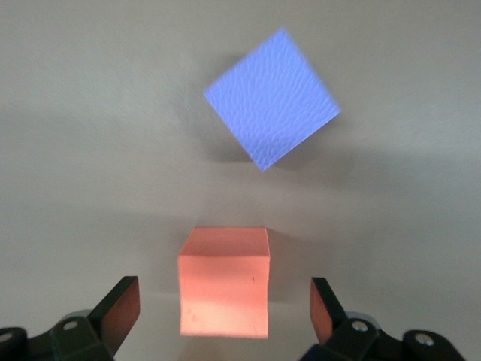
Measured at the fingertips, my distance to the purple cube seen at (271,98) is 12 cm.
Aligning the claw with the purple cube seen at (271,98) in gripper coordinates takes 3 cm right and 11 cm up.
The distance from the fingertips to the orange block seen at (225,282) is 4 cm.
